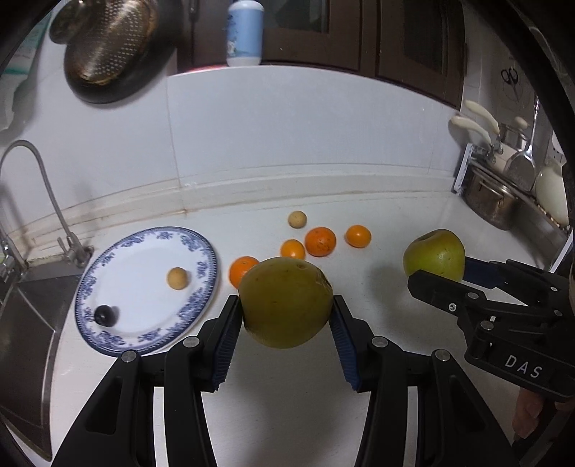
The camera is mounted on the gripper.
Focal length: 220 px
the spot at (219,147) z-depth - 33 centimeters
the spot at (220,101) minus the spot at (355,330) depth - 20 centimeters
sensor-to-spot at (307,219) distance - 36 centimeters
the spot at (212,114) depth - 30 centimeters
